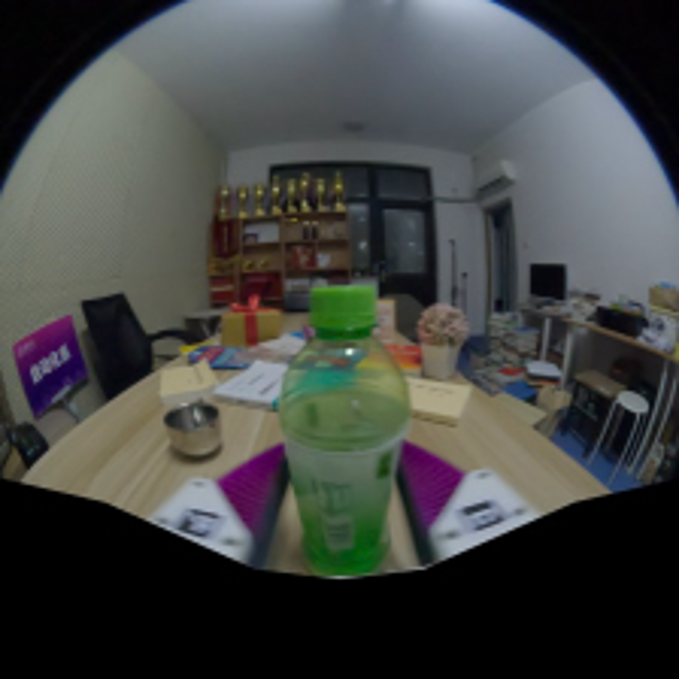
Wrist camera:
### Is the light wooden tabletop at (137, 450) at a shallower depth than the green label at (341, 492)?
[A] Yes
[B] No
[B]

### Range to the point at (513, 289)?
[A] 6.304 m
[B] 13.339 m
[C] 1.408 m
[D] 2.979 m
[D]

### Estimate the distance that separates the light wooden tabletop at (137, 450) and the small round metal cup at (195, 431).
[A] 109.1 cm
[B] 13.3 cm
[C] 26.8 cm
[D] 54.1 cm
[B]

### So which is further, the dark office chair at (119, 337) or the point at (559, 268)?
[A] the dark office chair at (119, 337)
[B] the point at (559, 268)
[B]

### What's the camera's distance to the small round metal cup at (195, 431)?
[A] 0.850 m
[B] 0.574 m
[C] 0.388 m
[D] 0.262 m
[D]

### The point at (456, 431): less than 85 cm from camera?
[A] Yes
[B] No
[A]

